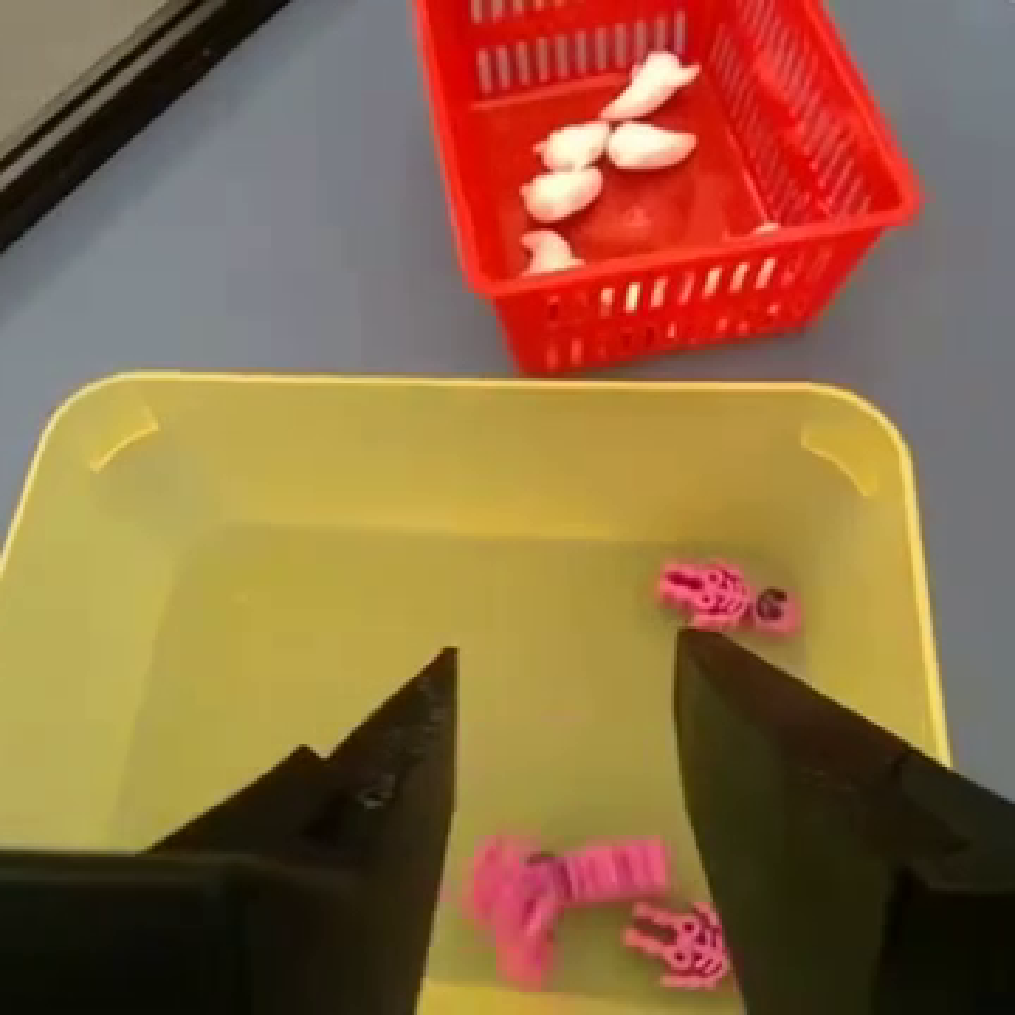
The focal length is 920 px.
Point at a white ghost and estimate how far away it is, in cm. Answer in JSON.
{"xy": [661, 74], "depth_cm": 31.0}
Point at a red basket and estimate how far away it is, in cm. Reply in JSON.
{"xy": [686, 283], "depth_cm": 23.7}
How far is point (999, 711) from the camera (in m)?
0.218
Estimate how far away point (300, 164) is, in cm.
32.9
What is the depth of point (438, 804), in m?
0.086
